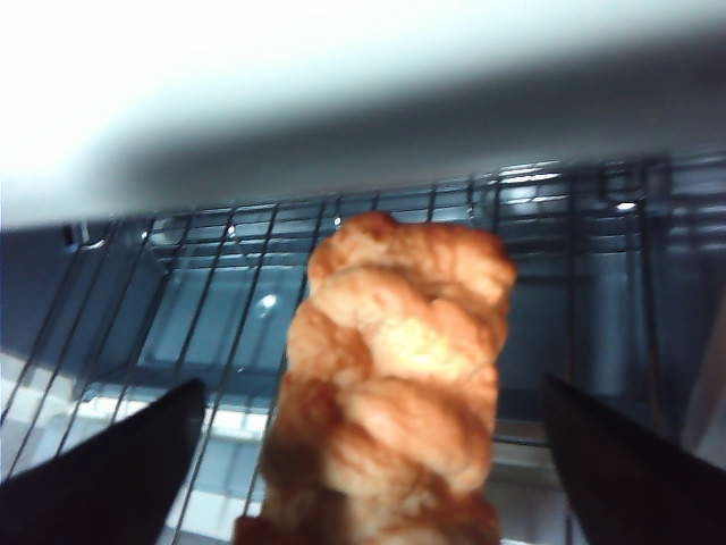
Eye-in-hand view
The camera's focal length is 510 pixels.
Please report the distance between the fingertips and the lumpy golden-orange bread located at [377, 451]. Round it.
2 cm
